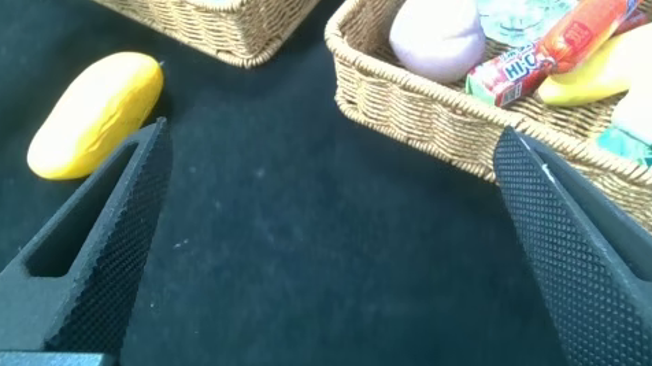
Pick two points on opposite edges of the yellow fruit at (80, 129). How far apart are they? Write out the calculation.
Actual size ≈ 12.1 cm
Endpoints: (36, 174), (153, 57)
Size in pixels = sqrt((153 - 36)^2 + (174 - 57)^2) = 165 px
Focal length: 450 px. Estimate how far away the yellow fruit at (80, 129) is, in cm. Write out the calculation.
Depth = focal length * actual size / size in pixels = 450 * 12.1 / 165 = 33.0 cm
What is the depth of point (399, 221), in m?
0.280
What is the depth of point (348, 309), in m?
0.258
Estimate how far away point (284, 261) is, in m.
0.280
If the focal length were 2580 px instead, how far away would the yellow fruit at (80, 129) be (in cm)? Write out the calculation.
Depth = focal length * actual size / size in pixels = 2580 * 12.1 / 165 = 189.2 cm
